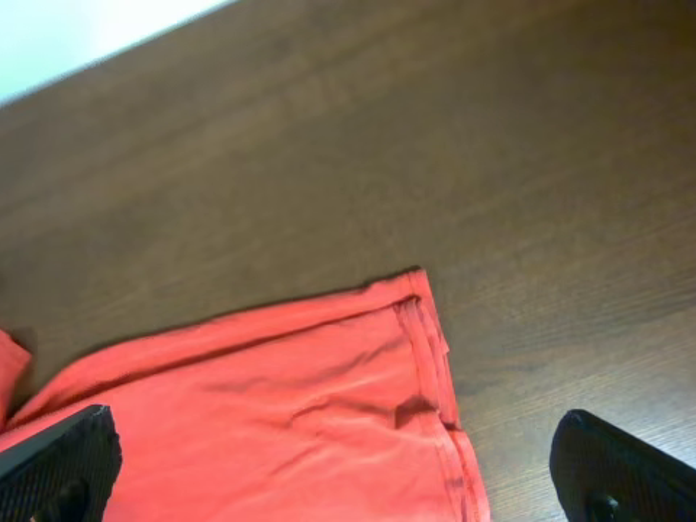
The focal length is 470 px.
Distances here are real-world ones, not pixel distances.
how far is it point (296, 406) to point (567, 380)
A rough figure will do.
~22 centimeters
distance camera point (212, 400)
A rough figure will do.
~39 centimeters
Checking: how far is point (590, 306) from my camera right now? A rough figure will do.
~38 centimeters
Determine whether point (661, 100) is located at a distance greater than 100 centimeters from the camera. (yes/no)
No
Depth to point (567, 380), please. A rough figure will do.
~37 centimeters
